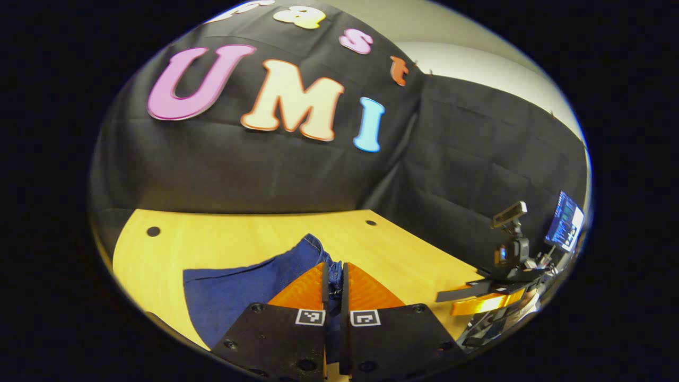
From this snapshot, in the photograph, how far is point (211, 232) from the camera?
362mm

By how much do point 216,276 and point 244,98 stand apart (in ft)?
1.694

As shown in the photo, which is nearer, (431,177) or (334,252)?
(334,252)

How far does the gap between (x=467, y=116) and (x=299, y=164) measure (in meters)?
1.021

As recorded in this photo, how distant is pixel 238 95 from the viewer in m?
0.346

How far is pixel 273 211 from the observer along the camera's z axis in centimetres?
61.8

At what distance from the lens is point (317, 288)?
0.302 ft

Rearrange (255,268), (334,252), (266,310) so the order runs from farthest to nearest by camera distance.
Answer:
(334,252) → (255,268) → (266,310)

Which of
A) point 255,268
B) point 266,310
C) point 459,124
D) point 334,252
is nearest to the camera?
point 266,310

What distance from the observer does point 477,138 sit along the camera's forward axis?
701 mm

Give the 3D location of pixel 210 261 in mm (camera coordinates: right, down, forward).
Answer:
(-282, 165, 268)

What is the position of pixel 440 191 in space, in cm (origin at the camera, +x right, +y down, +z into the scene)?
(58.2, -2.3, 86.2)

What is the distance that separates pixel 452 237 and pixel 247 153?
3.610ft

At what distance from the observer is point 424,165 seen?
0.919m

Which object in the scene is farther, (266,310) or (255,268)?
(255,268)

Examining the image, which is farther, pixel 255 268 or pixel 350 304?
pixel 255 268

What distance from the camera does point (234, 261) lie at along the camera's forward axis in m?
0.301

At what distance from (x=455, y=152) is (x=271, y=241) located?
1.023 metres

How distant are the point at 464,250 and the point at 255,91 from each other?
1.275 m

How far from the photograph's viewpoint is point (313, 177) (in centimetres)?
65.9

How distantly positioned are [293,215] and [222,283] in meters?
0.445

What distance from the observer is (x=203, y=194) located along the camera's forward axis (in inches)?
16.09

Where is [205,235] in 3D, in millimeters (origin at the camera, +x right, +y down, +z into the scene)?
(-358, 121, 338)
